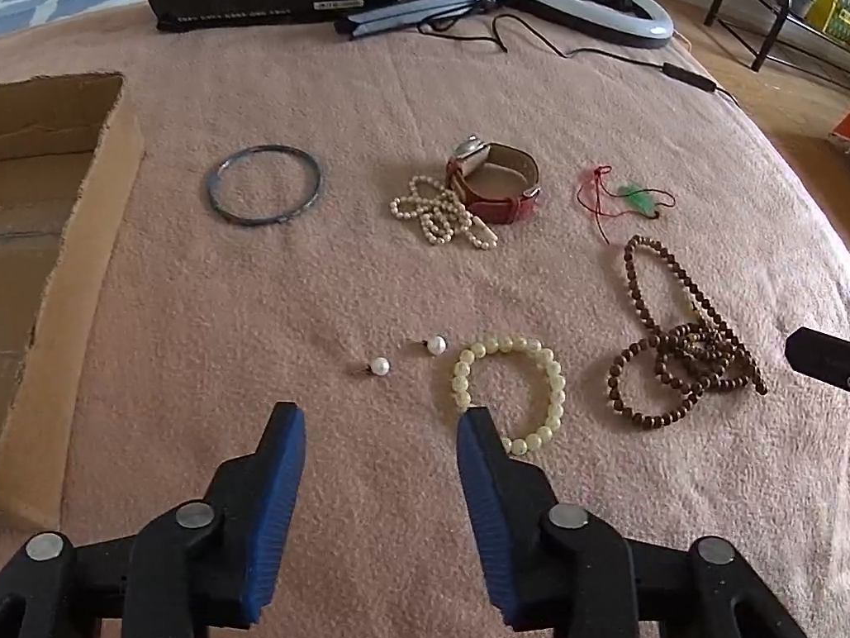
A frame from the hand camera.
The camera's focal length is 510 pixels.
[request] What gripper opening do I need for the red-strapped watch (inches)?
[reply] Looks like 2.3 inches.
[request] What distance is the red-strapped watch from the camera at (inches)?
[reply] 12.2 inches, roughly.
